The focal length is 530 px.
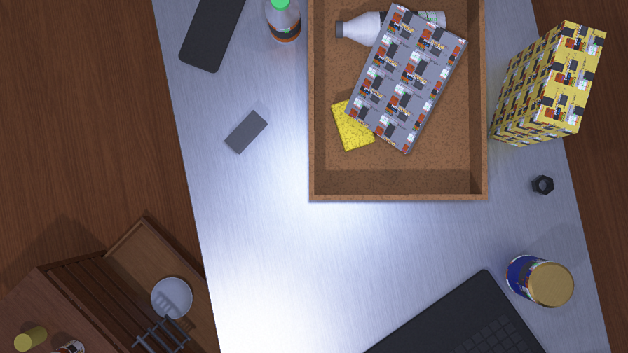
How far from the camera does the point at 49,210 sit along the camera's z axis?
1.879 m

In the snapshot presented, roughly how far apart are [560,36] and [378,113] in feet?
0.951

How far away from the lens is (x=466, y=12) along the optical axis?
976 millimetres

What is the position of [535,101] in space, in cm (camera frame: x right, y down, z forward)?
(32.3, -10.9, 77.7)

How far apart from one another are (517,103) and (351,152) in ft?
0.959

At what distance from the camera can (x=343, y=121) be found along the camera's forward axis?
0.931 meters

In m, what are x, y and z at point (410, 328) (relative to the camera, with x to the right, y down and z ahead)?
(0.172, 0.272, 0.946)

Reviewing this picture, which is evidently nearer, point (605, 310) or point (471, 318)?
point (471, 318)

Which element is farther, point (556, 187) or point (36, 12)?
point (36, 12)

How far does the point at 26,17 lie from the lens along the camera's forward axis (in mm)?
1906

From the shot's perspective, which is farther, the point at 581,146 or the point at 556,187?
the point at 581,146

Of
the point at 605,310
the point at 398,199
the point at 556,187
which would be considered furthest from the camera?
the point at 605,310

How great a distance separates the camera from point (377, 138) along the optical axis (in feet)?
3.177

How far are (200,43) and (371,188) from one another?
40.9 cm

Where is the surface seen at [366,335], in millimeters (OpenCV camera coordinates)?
(94, 288, 958)

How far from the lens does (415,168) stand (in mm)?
966

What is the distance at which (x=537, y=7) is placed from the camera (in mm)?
1895

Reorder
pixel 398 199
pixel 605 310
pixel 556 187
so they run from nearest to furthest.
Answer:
pixel 398 199
pixel 556 187
pixel 605 310

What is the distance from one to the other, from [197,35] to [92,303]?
88.1 cm

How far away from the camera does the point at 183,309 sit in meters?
1.826

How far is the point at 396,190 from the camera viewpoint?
0.964m

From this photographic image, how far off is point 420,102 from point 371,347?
0.444m

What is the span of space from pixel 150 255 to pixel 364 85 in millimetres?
1242
